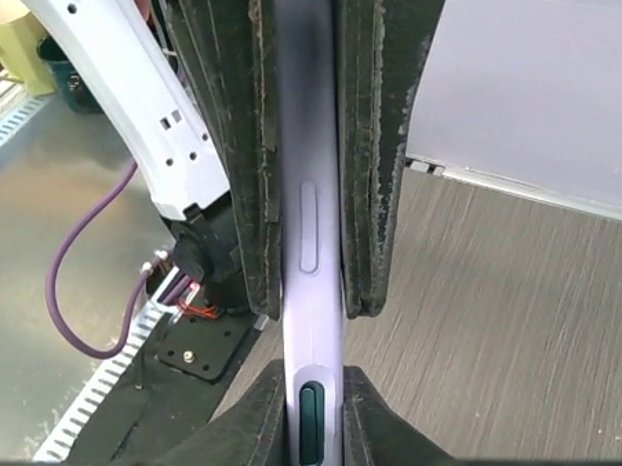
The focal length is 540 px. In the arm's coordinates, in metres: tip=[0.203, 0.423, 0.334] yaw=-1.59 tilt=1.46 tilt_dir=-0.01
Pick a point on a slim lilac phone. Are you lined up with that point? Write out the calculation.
Slim lilac phone: at (309, 230)
Where the gripper would land if lowered straight down: (314, 377)
Error right in the image: about 0.002 m
Error up in the image: about 0.003 m
Image right, in the arm's axes = (cos(yaw), sin(yaw)) = (cos(-1.59), sin(-1.59)) = (-0.019, -1.000)
Image up, in the arm's axes = (-sin(yaw), cos(yaw)) = (1.000, -0.019)
Move = error right * image right + error up * image up = 0.002 * (-0.019, -1.000) + 0.003 * (1.000, -0.019) = (0.003, -0.002) m
Target = tip + move = (0.203, 0.423) + (0.003, -0.002) = (0.206, 0.421) m
Length of the move = sqrt(0.003^2 + (-0.002)^2) = 0.004 m
Lined up (within 0.02 m)? 0.004 < 0.02, so yes
